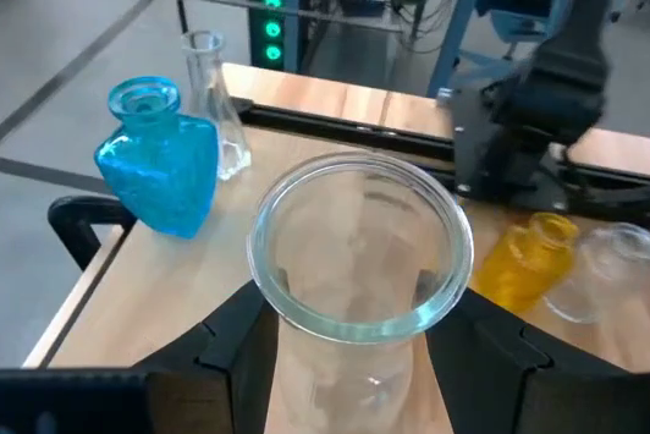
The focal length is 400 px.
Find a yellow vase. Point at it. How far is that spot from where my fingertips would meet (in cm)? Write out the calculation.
Where the fingertips would meet: pixel (357, 292), depth: about 11.0 cm
Yellow vase: pixel (528, 263), depth: about 31.9 cm
Ahead = object depth - fingertip depth = 31.9 - 11.0 = 20.9 cm
Right of the fingertips: about 15.8 cm
Down from the fingertips: about 1.3 cm
Total distance = sqrt(ahead^2 + right^2 + down^2) = sqrt(20.9^2 + 15.8^2 + 1.3^2) = 26.2 cm
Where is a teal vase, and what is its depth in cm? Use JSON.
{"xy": [155, 158], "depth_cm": 26.3}
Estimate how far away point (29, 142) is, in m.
1.636
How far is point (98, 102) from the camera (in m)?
1.826
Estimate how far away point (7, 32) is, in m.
2.135
